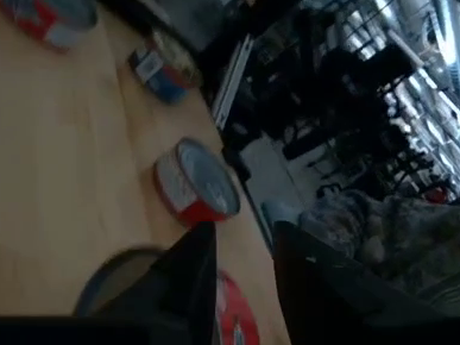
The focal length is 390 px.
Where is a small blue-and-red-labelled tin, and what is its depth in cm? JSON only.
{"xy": [161, 62], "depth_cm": 42.1}
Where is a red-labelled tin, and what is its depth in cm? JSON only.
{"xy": [193, 180], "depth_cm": 32.0}
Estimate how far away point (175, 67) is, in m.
0.431
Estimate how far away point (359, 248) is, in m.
0.751
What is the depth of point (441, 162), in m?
3.775
